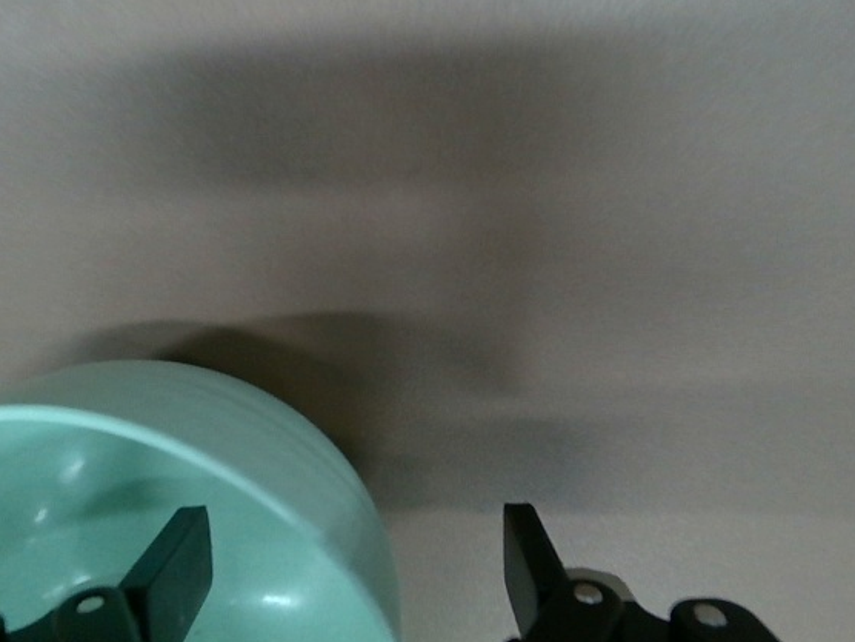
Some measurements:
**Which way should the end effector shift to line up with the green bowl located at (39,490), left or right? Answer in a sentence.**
I'd say left.

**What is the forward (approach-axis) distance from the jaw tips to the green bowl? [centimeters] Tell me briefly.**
About 1.8 cm.

